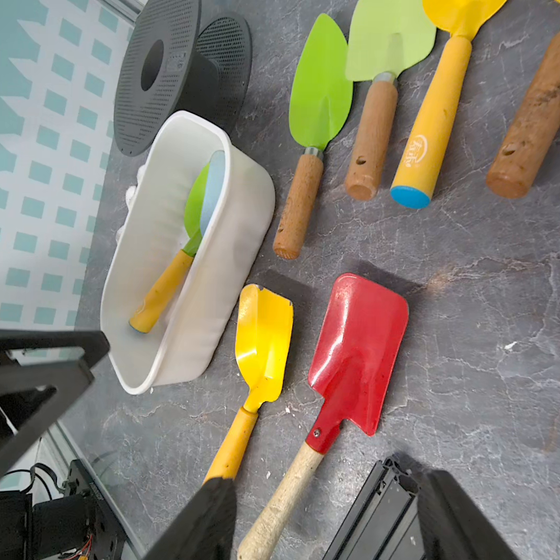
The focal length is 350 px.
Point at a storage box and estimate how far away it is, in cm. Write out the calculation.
Location: (237, 234)
Opposite edges: (121, 386), (229, 138)
Size in pixels = sqrt((229 - 121)^2 + (386 - 138)^2) = 270 px
True size: about 24.4 cm
Depth = focal length * true size / size in pixels = 350 * 24.4 / 270 = 31.6 cm
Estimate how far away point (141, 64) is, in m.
0.427
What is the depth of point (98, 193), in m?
0.708
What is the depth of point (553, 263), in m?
0.187
